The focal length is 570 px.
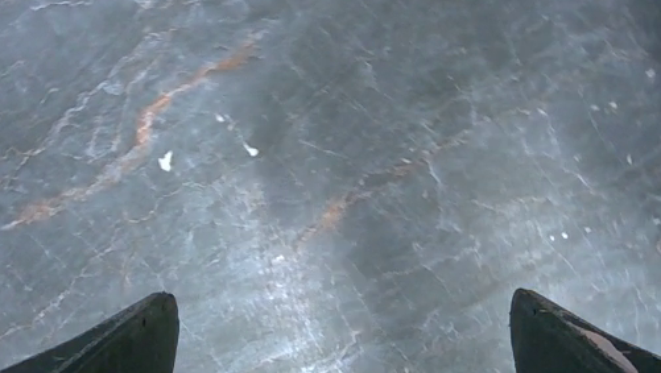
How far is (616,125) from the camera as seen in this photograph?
12.46 inches

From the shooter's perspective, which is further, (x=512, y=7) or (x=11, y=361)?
(x=11, y=361)

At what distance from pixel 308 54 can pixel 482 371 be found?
0.21 m

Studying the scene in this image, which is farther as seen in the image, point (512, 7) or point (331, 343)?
point (331, 343)

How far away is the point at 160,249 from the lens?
12.82 inches

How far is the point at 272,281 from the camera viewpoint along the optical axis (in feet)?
1.07

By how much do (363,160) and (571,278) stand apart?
141 millimetres

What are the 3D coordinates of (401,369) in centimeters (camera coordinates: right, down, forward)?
(4.3, 11.0, 33.3)

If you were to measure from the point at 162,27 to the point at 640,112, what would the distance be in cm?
26.5

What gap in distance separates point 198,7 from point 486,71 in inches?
6.22

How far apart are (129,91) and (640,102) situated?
0.28 m

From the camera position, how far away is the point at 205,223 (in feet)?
1.06

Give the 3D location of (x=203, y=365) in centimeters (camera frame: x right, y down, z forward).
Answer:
(-7.5, 10.7, 33.3)

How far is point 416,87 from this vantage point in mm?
316

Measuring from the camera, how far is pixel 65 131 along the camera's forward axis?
319mm

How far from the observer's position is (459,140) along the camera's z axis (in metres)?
0.32

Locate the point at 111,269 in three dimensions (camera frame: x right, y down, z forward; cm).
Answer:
(-12.5, 4.8, 32.7)

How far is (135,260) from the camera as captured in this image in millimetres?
326

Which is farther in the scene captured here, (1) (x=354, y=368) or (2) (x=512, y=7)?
(1) (x=354, y=368)

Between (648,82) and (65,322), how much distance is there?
0.36 meters

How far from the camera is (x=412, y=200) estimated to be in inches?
12.69
